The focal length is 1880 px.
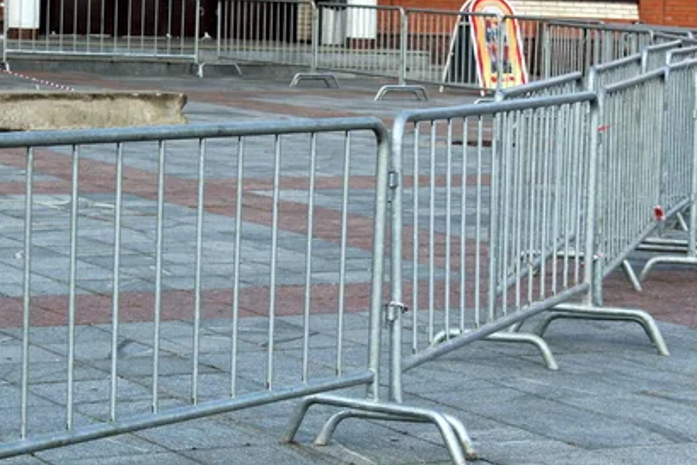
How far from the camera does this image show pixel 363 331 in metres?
8.31

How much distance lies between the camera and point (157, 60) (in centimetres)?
2683

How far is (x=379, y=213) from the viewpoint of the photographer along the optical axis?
20.9 feet

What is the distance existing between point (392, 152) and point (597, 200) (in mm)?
2273

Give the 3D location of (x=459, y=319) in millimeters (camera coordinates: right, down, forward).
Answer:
(441, 346, 7483)

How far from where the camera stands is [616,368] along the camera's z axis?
7.97 metres

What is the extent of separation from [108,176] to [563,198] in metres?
2.45

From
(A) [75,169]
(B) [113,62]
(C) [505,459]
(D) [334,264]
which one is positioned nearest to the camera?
(A) [75,169]

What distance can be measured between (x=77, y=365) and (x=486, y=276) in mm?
1792

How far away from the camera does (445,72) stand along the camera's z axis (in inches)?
955

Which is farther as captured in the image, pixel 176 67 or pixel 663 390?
pixel 176 67

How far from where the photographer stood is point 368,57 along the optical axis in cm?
2563

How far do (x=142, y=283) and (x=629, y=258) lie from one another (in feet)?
14.3

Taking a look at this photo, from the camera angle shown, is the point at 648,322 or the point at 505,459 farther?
the point at 648,322

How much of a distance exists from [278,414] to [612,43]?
14942 millimetres

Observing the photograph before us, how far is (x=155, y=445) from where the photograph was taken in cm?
633

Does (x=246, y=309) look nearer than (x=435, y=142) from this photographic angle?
No

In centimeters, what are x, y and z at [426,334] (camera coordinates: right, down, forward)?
(30, 40, 728)

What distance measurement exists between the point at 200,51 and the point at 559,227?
19829 millimetres

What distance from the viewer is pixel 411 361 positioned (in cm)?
673

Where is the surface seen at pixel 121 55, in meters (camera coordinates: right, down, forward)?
(-3.23, -2.53, 26.74)

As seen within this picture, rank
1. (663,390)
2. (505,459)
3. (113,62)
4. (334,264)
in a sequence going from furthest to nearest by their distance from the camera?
(113,62)
(334,264)
(663,390)
(505,459)

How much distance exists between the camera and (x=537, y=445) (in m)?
6.53
